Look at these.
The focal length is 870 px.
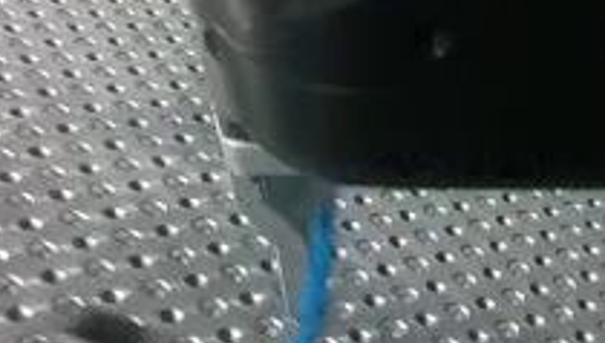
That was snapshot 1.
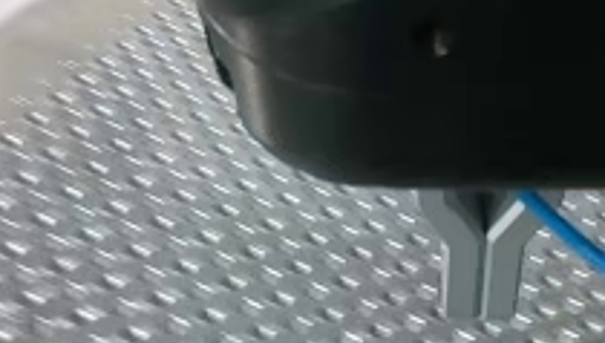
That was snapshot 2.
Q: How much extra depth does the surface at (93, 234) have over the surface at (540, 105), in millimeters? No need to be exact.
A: 275
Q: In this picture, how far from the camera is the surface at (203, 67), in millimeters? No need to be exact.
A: 474
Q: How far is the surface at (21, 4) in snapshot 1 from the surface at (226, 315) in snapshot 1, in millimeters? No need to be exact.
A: 231
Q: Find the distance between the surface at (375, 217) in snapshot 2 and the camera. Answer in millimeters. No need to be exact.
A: 388
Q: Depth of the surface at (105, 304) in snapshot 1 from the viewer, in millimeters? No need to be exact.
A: 289
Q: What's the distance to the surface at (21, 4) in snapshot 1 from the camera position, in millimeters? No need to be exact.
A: 453
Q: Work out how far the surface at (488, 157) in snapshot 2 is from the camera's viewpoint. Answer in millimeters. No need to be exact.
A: 90
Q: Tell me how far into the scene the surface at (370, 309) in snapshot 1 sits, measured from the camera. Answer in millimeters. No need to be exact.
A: 309
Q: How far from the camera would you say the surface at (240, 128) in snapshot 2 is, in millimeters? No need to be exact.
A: 434
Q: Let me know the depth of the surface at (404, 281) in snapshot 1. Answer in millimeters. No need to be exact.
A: 326
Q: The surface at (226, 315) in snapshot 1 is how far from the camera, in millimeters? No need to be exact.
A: 294
